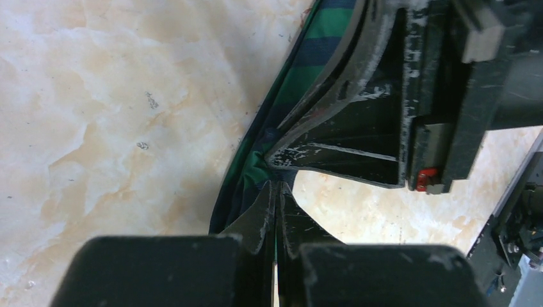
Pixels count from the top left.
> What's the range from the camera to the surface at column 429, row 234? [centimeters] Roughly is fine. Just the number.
29
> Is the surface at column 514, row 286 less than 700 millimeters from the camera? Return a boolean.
True
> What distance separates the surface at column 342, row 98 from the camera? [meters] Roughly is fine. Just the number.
0.12
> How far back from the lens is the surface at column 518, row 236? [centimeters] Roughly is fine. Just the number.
36
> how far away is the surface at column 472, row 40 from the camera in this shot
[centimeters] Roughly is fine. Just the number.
7
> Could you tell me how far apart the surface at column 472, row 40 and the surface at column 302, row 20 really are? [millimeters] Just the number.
162
